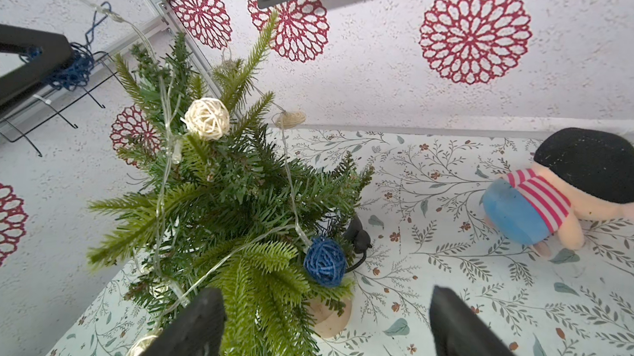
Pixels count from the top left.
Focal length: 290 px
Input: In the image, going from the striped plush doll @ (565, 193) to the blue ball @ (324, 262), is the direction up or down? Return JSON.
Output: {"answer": "down"}
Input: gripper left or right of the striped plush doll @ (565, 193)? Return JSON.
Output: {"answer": "left"}
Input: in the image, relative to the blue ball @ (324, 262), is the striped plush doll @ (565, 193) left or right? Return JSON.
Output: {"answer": "right"}
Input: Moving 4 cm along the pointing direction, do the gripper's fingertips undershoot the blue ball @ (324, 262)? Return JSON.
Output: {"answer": true}
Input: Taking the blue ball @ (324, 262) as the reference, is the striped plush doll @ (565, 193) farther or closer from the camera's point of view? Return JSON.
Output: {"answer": "farther"}
